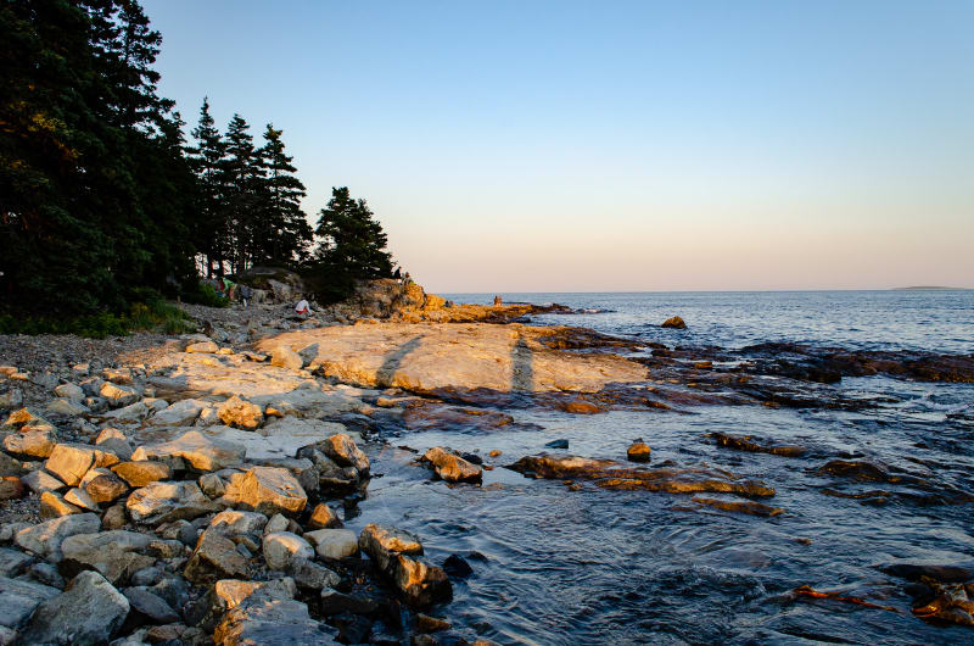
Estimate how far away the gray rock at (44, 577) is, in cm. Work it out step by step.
Edge pixels: (28, 569), (65, 581)
True size ≈ 35.6 cm
Apparent size = √((65 - 28)² + (581 - 569)²) = 39 px
Focal length ≈ 490 px
Distance = focal length · true size / apparent size = 490 · 35.6 / 39 = 447.3 cm
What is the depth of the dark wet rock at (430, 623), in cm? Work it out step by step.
Edge pixels: (415, 619), (450, 627)
True size ≈ 33.9 cm
Apparent size = √((450 - 415)² + (627 - 619)²) = 36 px
Distance = focal length · true size / apparent size = 490 · 33.9 / 36 = 461.4 cm
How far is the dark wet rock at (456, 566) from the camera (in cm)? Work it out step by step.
Edge pixels: (448, 556), (468, 578)
True size ≈ 34.4 cm
Apparent size = √((468 - 448)² + (578 - 556)²) = 30 px
Distance = focal length · true size / apparent size = 490 · 34.4 / 30 = 561.9 cm
